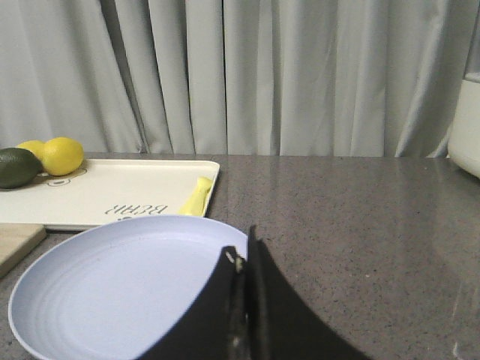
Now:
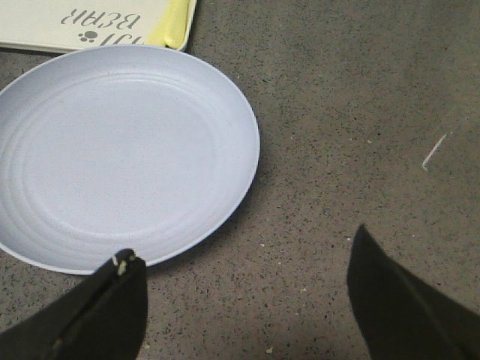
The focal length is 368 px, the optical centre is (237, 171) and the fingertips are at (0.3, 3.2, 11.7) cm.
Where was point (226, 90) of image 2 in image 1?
[237, 240]
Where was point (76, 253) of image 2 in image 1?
out of view
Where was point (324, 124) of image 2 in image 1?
[324, 265]
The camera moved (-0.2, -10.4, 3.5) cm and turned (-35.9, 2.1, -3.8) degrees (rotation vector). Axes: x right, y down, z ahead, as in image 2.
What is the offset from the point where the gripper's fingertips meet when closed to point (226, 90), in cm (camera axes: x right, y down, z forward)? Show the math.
Match in image 1: (237, 240)
Lens distortion: small
With the camera's turn undone = (237, 240) rotated by (35.9, -2.1, 3.8) degrees = (226, -3)
Disparity in y = -3 − 90 = -93 px
Pixels from centre = -3 − 171 = -174 px
Depth = (focal length × move down − pixels from centre × move ahead) ÷ disparity = (368 × (-10.4) − (-174) × 3.5) ÷ (-93) = (-3827.2 − (-609)) ÷ (-93) = -3218.2 ÷ (-93) = 34.6 cm
Right of the camera = (x − centre x) × depth ÷ focal length = (226 − 237) × 34.6 ÷ 368 = -1.0 cm
Down from the camera = (y − centre y) × depth ÷ focal length = (90 − 171) × 34.6 ÷ 368 = -7.6 cm
Offset = (right, down, depth) − fingertips = (-1.0, -7.6, 34.6) − (0.3, 3.2, 11.7) = (-1.3, -10.8, 22.9) cm
Between the fingers? no
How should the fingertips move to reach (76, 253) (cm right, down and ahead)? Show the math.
Match in image 1: out of view, so can't triangulate
Depth by eye ≈ 25.9 cm
Right of the camera = (x − centre x) × depth ÷ focal length = (76 − 237) × 25.9 ÷ 368 = -11.3 cm
Down from the camera = (y − centre y) × depth ÷ focal length = (253 − 171) × 25.9 ÷ 368 = 5.8 cm
Offset = (right, down, depth) − fingertips = (-11.3, 5.8, 25.9) − (0.3, 3.2, 11.7) = (-11.6, 2.6, 14.2) cm
Between the fingers? no
